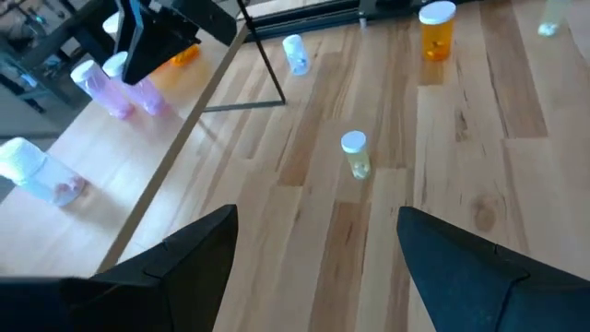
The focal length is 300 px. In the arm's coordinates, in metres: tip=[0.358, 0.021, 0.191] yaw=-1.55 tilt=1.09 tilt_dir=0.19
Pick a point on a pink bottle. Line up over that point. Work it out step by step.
Pink bottle: pixel (87, 75)
Spot straight below the gripper: below the image
Gap right in the image ≈ -0.232 m
Gap up in the image ≈ 0.211 m
Image right, in the arm's axes = (cos(yaw), sin(yaw)) = (cos(-1.55), sin(-1.55)) = (0.021, -1.000)
Image up, in the arm's axes = (-sin(yaw), cos(yaw)) = (1.000, 0.021)
Move = gap right × image right + gap up × image up = -0.232 × (0.021, -1.000) + 0.211 × (1.000, 0.021) = (0.206, 0.236) m
Goal = tip + move = (0.358, 0.021) + (0.206, 0.236) = (0.564, 0.257) m
Length of the move = √(0.206² + 0.236²) = 0.313 m
Lined up to begin with (within 0.02 m)? 0.313 ≥ 0.02, so no
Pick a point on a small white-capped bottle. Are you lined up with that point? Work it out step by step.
Small white-capped bottle: pixel (353, 141)
Spot straight below the gripper: below the image
Gap right in the image ≈ 0.007 m
Gap up in the image ≈ 0.175 m
Image right, in the arm's axes = (cos(yaw), sin(yaw)) = (cos(-1.55), sin(-1.55)) = (0.021, -1.000)
Image up, in the arm's axes = (-sin(yaw), cos(yaw)) = (1.000, 0.021)
Move = gap right × image right + gap up × image up = 0.007 × (0.021, -1.000) + 0.175 × (1.000, 0.021) = (0.175, -0.003) m
Goal = tip + move = (0.358, 0.021) + (0.175, -0.003) = (0.533, 0.018) m
Length of the move = √(0.175² + (-0.003)²) = 0.175 m
Lined up (within 0.02 m)? 0.175 ≥ 0.02, so no
